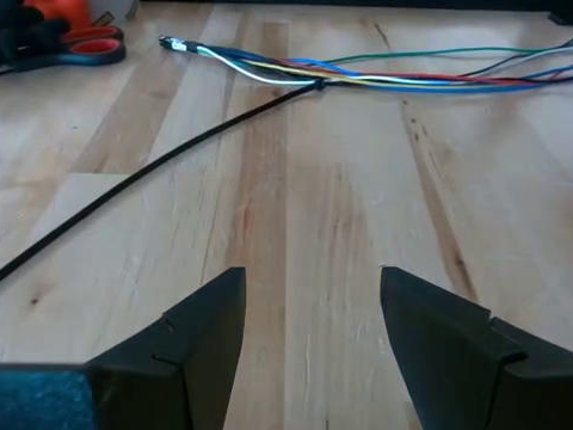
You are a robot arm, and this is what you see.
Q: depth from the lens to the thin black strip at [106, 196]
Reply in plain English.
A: Somewhere near 213 mm.
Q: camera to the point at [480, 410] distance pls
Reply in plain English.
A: Somewhere near 63 mm.
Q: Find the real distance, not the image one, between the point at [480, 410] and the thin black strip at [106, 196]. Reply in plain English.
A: 204 mm or so.
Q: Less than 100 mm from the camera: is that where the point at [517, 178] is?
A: no
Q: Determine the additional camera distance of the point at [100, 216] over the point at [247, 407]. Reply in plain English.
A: My estimate is 65 mm.
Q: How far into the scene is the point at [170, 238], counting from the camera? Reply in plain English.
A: 194 mm.
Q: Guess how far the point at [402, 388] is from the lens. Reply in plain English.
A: The point at [402, 388] sits about 145 mm away.
